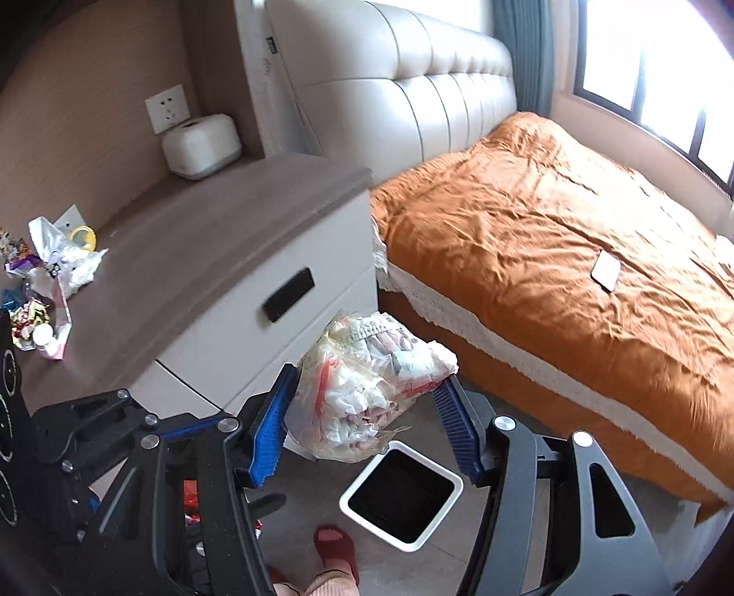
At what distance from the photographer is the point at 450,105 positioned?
2.527 ft

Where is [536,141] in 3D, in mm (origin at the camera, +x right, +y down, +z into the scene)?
(827, -769, 1020)

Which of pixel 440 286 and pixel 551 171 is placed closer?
pixel 440 286

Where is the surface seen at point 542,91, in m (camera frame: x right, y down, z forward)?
(1.211, -1.434, 1.234)

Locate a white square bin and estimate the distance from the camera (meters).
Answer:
[401,495], 0.506 meters

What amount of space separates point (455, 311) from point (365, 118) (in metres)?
0.495

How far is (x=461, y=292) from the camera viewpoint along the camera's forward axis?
59.8 cm

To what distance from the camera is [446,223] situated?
0.671 metres

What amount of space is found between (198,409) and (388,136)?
0.688 m

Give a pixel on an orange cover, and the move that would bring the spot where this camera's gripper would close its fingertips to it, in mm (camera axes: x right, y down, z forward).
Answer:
(550,256), offset (464, -148, 469)

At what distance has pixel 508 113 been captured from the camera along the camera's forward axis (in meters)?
1.228

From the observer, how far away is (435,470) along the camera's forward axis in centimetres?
51.9

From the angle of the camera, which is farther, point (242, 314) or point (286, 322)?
point (286, 322)

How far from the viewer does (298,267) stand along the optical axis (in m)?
0.321

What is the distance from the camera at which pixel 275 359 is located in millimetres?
365

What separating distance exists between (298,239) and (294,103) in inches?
17.39

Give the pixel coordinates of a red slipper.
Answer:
[337, 547]

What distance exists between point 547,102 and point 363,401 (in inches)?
89.64

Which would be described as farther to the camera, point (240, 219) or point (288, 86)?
point (288, 86)

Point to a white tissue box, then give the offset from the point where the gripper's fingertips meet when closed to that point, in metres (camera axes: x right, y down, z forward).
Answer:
(202, 144), offset (-0.262, -0.284, 0.212)

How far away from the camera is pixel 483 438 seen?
0.066 metres
